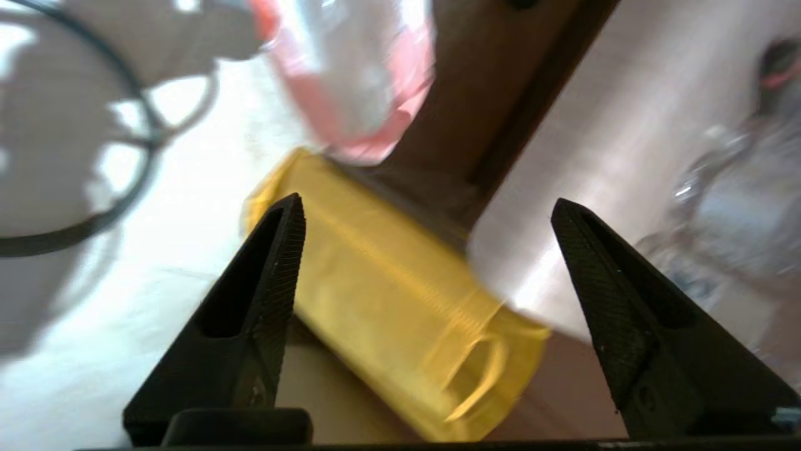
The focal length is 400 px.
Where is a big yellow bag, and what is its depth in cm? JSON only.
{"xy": [388, 294], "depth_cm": 37.1}
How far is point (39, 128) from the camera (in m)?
0.382
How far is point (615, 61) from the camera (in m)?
0.288
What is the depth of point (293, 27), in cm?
22.0
